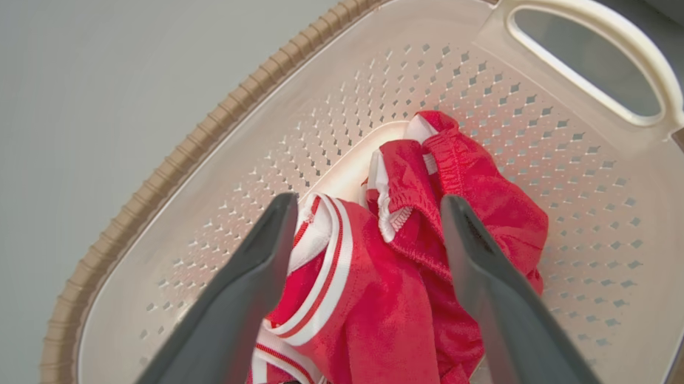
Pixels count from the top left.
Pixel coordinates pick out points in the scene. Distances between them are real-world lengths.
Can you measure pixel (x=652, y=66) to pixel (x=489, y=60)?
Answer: Approx. 0.084m
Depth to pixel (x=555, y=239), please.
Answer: Approx. 0.268m
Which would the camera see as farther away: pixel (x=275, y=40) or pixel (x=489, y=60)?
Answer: Pixel (x=275, y=40)
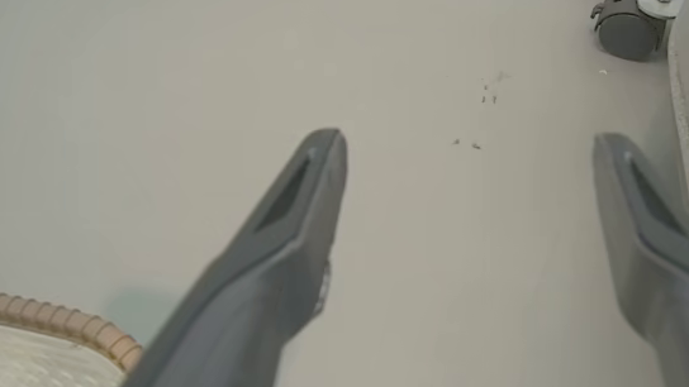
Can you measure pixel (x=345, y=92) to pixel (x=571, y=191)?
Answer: Approx. 0.198m
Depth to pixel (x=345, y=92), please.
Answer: Approx. 0.510m
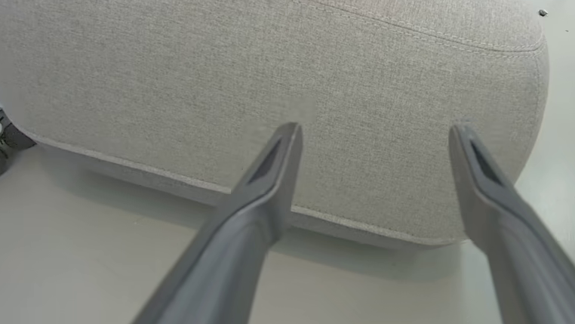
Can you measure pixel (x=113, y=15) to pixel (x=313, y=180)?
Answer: Approx. 0.213m
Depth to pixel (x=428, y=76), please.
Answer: Approx. 0.268m
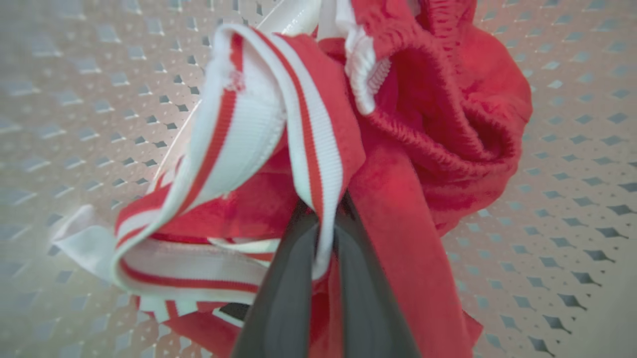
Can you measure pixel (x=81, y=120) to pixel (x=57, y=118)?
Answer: Approx. 0.017m
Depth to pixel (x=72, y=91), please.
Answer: Approx. 0.158m
